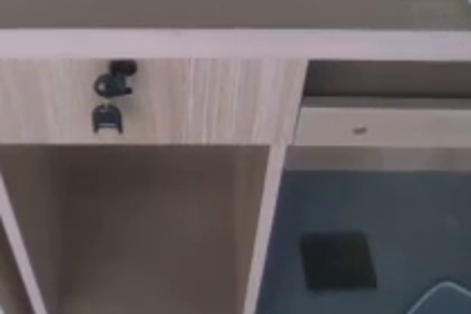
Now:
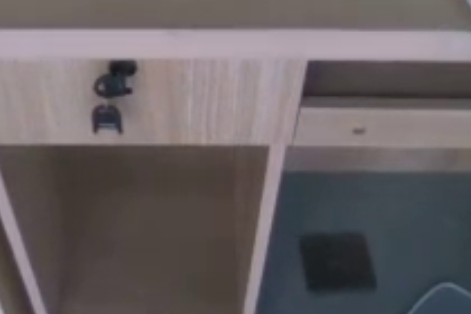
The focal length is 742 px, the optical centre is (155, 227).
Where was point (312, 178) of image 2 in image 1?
[313, 177]
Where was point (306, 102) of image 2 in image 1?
[307, 101]
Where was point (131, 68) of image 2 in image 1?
[131, 68]
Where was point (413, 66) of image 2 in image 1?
[414, 65]
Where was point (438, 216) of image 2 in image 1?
[439, 215]
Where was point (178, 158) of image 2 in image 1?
[178, 157]
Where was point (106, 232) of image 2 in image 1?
[106, 231]
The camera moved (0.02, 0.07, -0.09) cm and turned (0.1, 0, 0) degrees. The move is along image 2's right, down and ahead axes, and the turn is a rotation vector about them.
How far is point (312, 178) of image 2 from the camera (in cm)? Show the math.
In image 1: (313, 177)
Lens distortion: small
With the camera's turn undone = (313, 177) rotated by (-0.1, 0, 0) degrees = (313, 178)
Parallax in x = 313 - 312 = 1 px, too small to triangulate
Depth by eye ≈ 137.3 cm
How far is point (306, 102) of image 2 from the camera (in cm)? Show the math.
In image 1: (307, 101)
Lens distortion: small
With the camera's turn undone = (307, 101) rotated by (-0.1, 0, 0) degrees = (307, 102)
Parallax in x = 307 - 306 = 1 px, too small to triangulate
Depth by eye ≈ 64.6 cm
